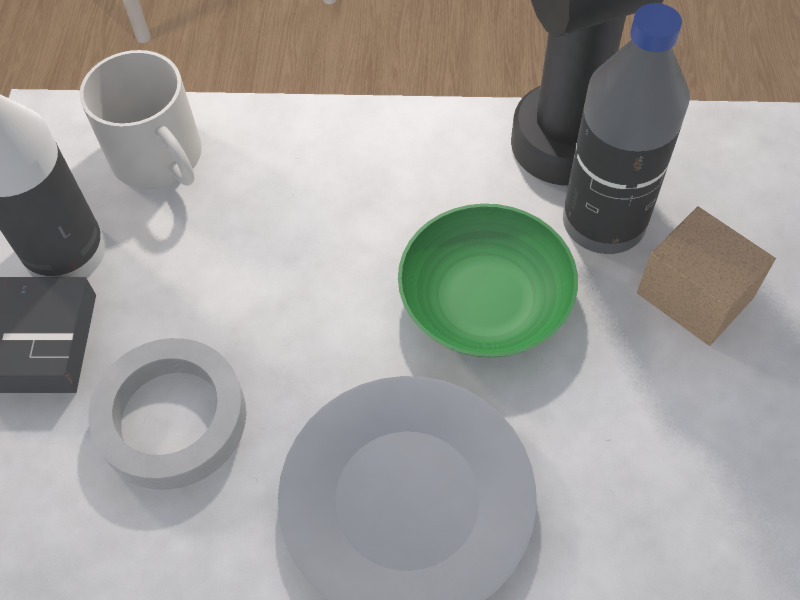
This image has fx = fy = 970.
Is the gap between the camera and the box seen at (x=704, y=275) smaller than 100 cm? Yes or no?
yes
Find the depth of the bottle seen at (x=627, y=136). Give it in centimetres.
66.0 cm
Taking depth into account, what's the distance between the mug seen at (x=136, y=99) and the box seen at (x=704, y=275)? Give it in centimetres.
49.7 cm
Depth-wise, how much farther is the point at (x=515, y=75) than the point at (x=107, y=125)? Give it in centimetres.
108.8 cm
Check whether the point at (x=162, y=46) lies at a greater depth than the mug seen at (x=136, y=99). Yes or no?
yes
